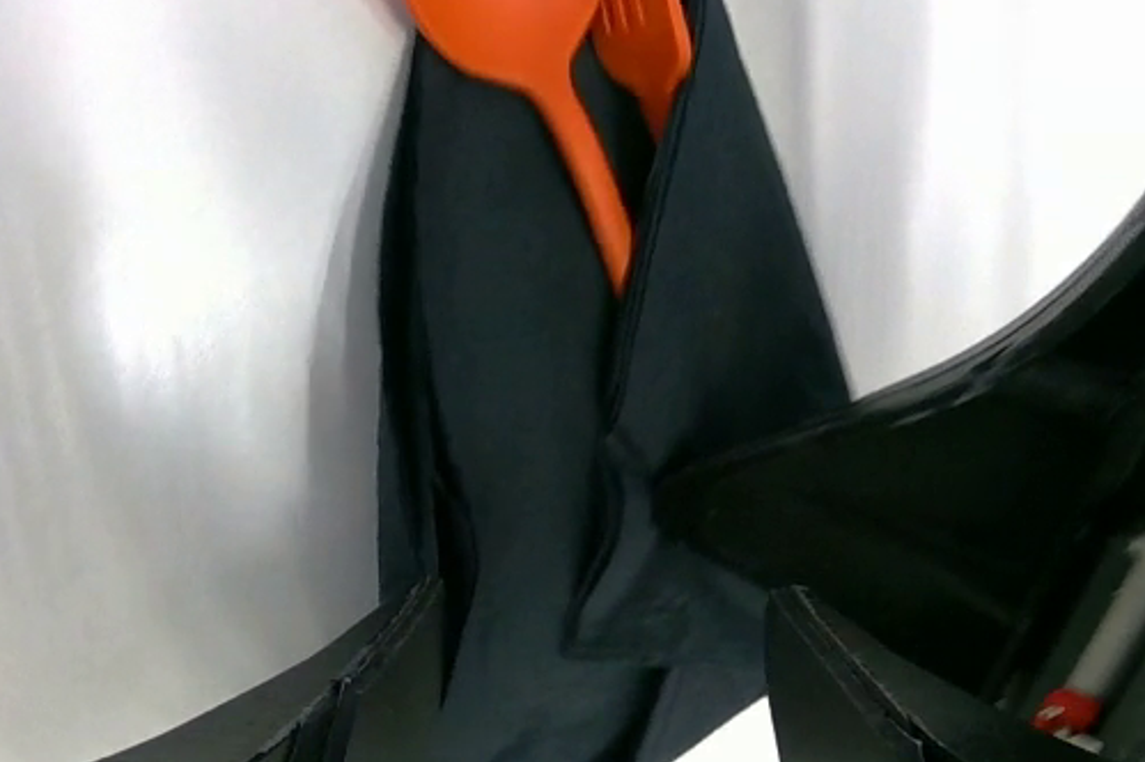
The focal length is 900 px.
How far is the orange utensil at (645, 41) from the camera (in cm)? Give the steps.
Physical size ≈ 1.8 cm
Edges: (598, 51), (688, 33)
Apparent size = √((688 - 598)² + (51 - 33)²) = 92 px
Distance from the camera = focal length · physical size / apparent size = 900 · 1.8 / 92 = 17.6 cm
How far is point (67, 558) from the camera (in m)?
0.14
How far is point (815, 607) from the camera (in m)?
0.13
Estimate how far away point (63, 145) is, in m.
0.13
